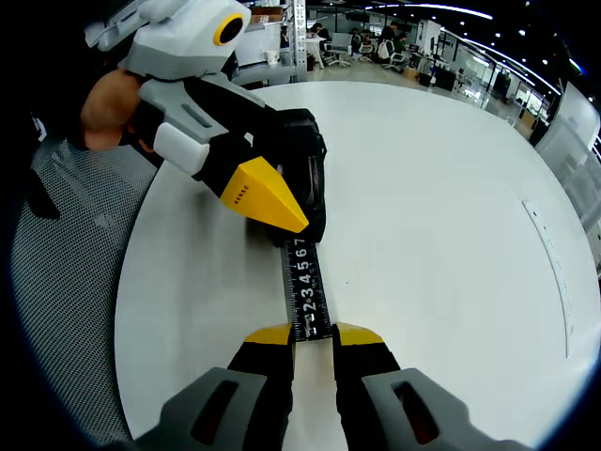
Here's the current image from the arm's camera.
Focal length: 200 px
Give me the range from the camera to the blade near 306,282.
The blade near 306,282 sits about 5.1 in away.
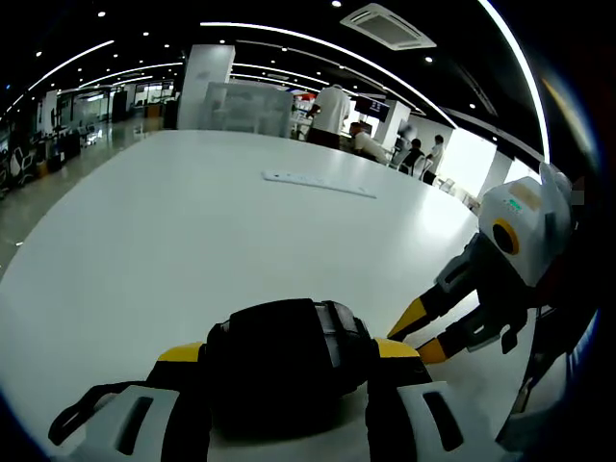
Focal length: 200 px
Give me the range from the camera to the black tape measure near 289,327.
The black tape measure near 289,327 sits about 2.7 in away.
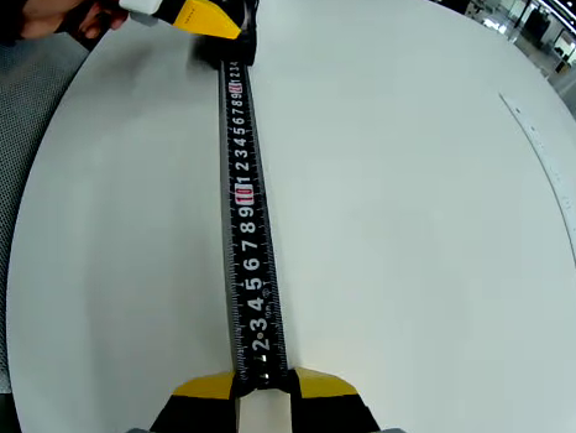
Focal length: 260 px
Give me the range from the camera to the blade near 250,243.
The blade near 250,243 sits about 5.1 in away.
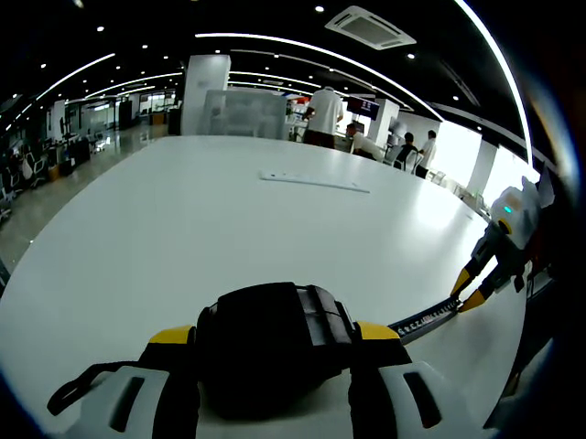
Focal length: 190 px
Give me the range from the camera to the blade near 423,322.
The blade near 423,322 sits about 6.1 in away.
